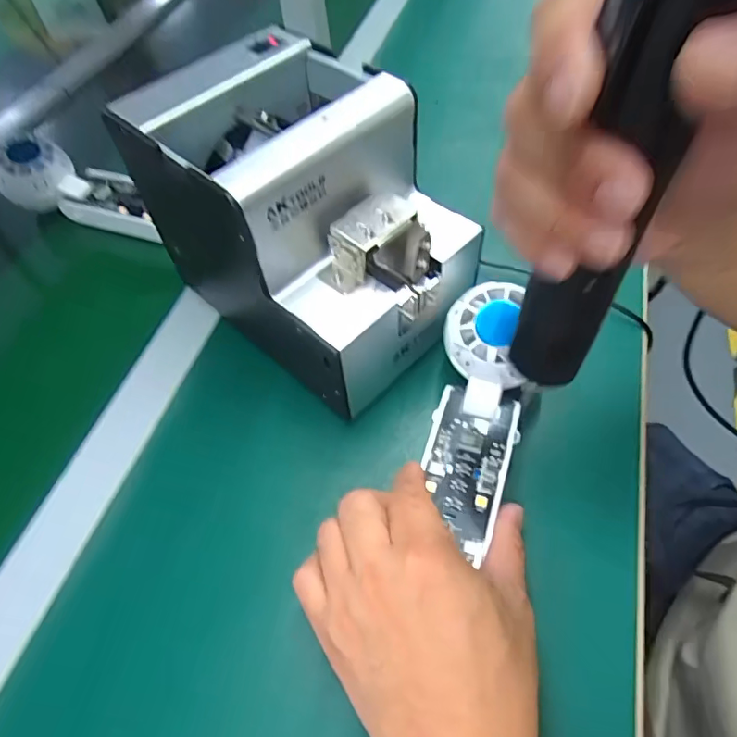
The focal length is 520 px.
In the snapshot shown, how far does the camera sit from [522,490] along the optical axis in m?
0.298

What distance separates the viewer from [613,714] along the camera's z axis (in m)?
0.250

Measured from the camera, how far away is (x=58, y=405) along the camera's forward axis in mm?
677

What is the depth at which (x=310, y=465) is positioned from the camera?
32.3cm

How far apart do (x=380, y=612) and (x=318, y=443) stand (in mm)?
134

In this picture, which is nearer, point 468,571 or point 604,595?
point 468,571

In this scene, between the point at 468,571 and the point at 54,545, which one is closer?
the point at 468,571

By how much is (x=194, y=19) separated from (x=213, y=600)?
1236mm

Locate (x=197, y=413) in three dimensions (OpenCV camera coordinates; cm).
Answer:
(-10.9, 2.9, 33.2)

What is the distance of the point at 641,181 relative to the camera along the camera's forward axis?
0.157 m

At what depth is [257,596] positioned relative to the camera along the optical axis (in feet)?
0.953

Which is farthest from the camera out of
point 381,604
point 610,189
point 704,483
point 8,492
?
point 8,492

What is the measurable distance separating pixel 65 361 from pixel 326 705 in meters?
0.588

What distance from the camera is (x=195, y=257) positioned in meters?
0.348

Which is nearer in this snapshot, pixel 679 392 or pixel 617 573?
pixel 617 573

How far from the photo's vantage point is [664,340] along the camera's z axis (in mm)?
506

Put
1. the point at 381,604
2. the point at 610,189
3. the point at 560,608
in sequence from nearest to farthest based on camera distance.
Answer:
the point at 610,189 < the point at 381,604 < the point at 560,608

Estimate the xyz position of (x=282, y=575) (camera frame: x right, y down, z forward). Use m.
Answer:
(-0.049, 0.119, 0.298)

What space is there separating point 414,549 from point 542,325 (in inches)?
4.36

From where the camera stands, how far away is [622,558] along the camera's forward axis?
28.5 centimetres

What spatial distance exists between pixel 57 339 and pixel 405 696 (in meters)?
0.650

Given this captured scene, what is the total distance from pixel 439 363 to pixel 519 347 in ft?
0.360

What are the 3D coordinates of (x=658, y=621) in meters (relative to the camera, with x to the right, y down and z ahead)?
(0.231, 0.201, 0.413)
